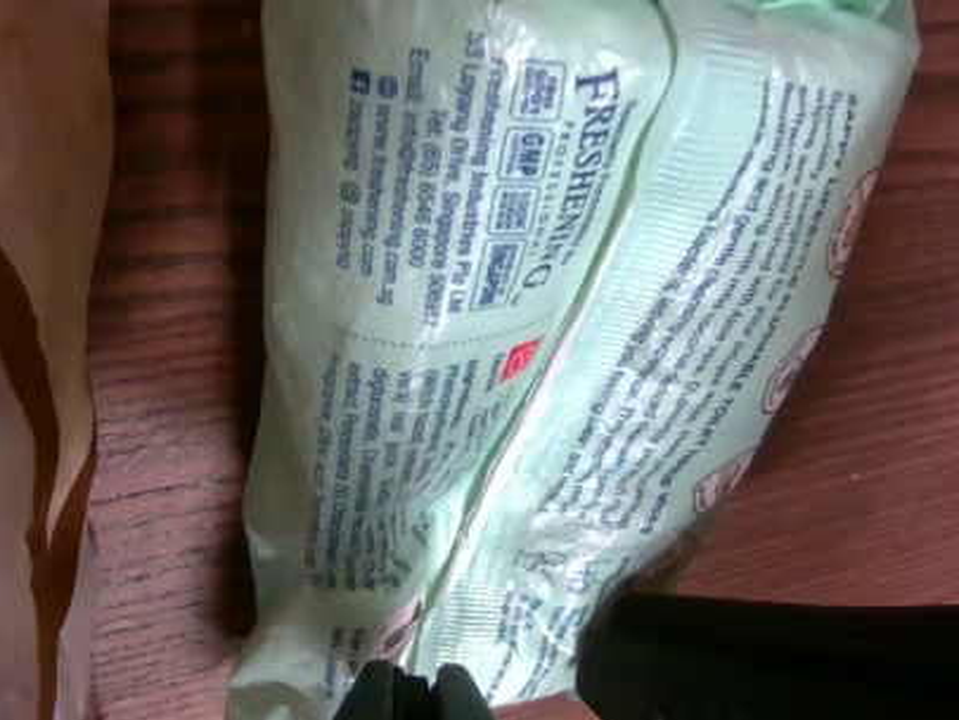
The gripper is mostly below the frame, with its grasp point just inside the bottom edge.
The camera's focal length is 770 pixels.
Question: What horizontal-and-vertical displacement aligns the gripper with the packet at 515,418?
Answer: Right by 1.3 centimeters and up by 3.2 centimeters.

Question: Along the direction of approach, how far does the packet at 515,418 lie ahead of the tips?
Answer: 1.4 centimeters.

